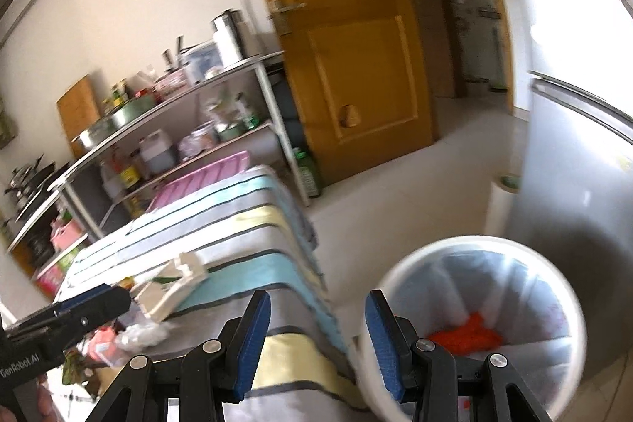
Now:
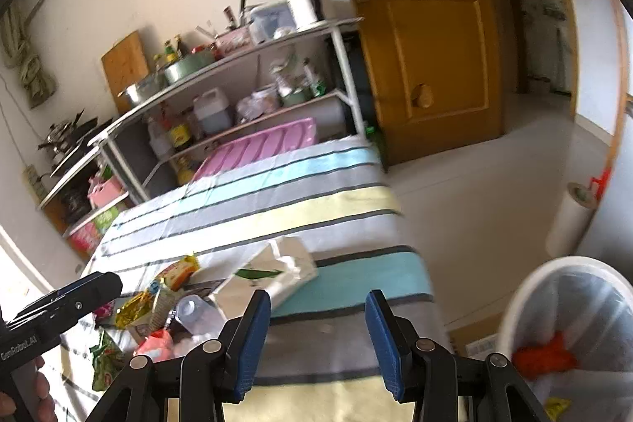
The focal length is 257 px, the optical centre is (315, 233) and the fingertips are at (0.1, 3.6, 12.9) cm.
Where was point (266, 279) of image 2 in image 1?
[171, 283]
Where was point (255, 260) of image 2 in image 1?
[163, 270]
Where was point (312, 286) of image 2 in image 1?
[204, 286]
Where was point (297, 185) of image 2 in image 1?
[207, 214]
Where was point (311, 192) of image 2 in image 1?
[215, 217]
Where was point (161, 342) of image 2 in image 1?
[108, 336]
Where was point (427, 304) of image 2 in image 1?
[284, 291]
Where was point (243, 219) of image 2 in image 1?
[167, 245]
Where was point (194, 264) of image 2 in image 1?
[132, 282]
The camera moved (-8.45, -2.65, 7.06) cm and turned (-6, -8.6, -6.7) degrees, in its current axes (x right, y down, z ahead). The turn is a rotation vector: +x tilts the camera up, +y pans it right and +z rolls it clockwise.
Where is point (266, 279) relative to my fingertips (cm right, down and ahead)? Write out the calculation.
Match in image 1: (171, 283)
Lens distortion: too large to triangulate
Depth: about 20.2 cm
Right of the camera = (x - centre x) * depth / focal length = (266 - 315) * 20.2 / 257 = -3.9 cm
Down from the camera = (y - centre y) * depth / focal length = (279 - 233) * 20.2 / 257 = 3.6 cm
Offset = (right, down, depth) - fingertips = (-3.9, 3.6, 20.2) - (0.1, 3.6, 12.9) = (-4.0, 0.0, 7.3) cm
Is that point where the fingertips would close? no
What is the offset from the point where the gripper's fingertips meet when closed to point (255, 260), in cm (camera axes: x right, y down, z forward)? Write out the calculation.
Match in image 1: (163, 270)
Lens distortion: too large to triangulate
Depth: about 20.9 cm
Right of the camera = (x - centre x) * depth / focal length = (255 - 315) * 20.9 / 257 = -4.9 cm
Down from the camera = (y - centre y) * depth / focal length = (260 - 233) * 20.9 / 257 = 2.2 cm
Offset = (right, down, depth) - fingertips = (-4.9, 2.2, 20.9) - (0.1, 3.6, 12.9) = (-5.0, -1.4, 8.0) cm
Is that point where the fingertips would close? no
